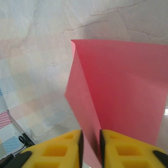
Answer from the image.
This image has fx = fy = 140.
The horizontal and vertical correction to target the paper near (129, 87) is 1.4 in to the right and 0.6 in up.
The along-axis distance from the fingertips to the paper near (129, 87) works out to 1.7 in.
